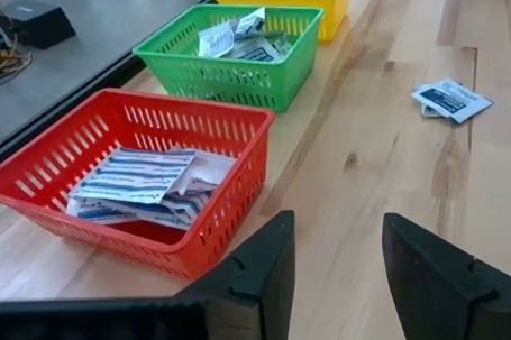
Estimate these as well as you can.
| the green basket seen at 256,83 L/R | left |
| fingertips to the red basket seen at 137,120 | 9 inches |
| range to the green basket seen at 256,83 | 12 inches |
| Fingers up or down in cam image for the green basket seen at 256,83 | up |
